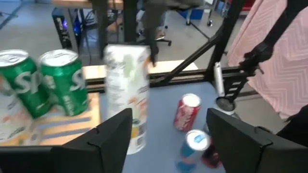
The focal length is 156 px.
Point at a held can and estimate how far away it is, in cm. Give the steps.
Position in the image: (127, 96)
Edges: (107, 99), (147, 99)
Size in the image = 147 - 107 = 40 px
Real size ~ 5.6 cm
Distance from the camera = focal length * real size / size in the image = 156 * 5.6 / 40 = 21.8 cm
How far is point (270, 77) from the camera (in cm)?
178.3
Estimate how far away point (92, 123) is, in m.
0.313
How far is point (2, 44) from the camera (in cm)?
204.9
